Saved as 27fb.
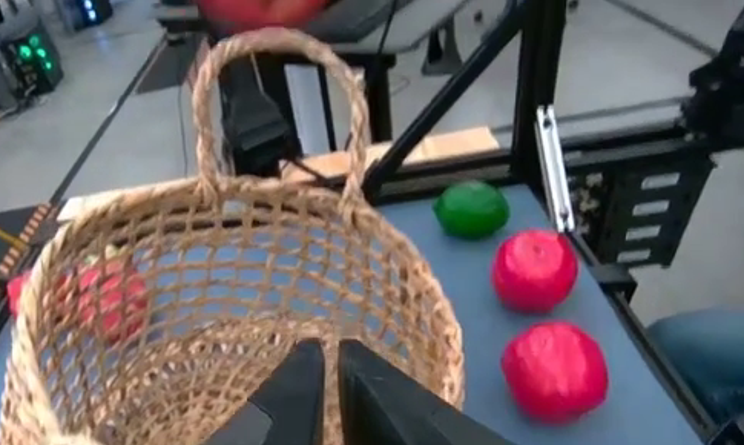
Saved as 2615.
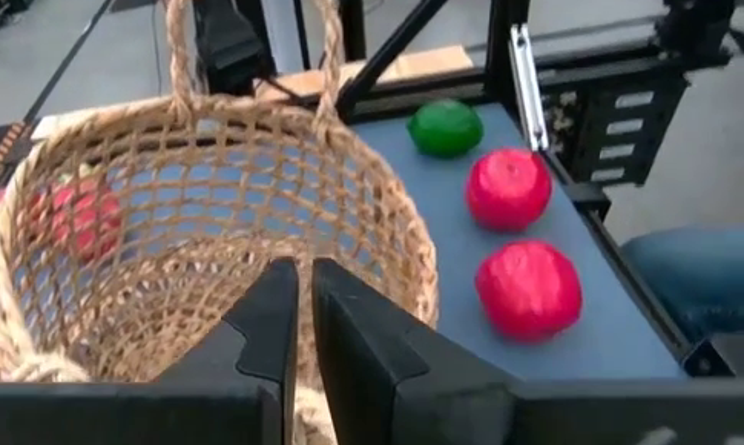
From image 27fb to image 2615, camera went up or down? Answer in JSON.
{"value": "down"}
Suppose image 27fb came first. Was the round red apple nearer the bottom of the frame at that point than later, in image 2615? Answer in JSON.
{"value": "yes"}
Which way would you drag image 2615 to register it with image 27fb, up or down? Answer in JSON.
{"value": "down"}
